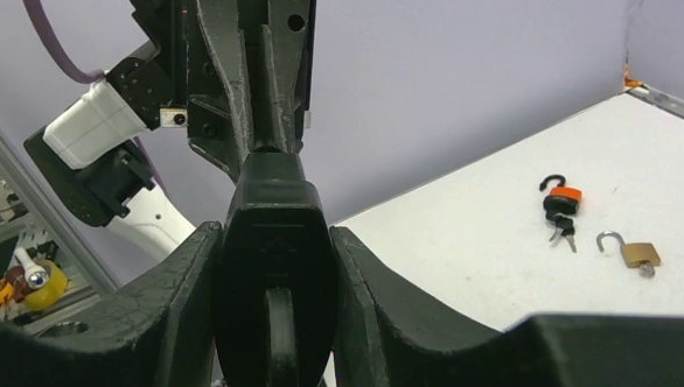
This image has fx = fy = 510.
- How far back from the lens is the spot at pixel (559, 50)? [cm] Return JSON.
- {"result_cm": 93.2}
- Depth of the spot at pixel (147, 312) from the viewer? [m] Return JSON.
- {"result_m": 0.080}
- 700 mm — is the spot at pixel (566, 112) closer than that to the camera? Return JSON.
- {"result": false}
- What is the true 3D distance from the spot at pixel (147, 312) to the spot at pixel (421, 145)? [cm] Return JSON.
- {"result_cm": 88.3}
